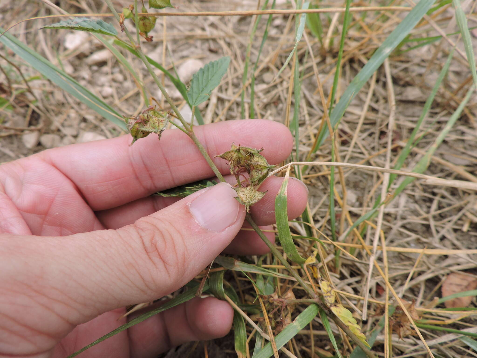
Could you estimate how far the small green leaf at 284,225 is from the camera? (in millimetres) The depth is 100 millimetres.
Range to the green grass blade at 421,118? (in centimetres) The green grass blade at 421,118 sits about 11.7 centimetres away.
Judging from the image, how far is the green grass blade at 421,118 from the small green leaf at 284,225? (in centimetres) 5.8 centimetres
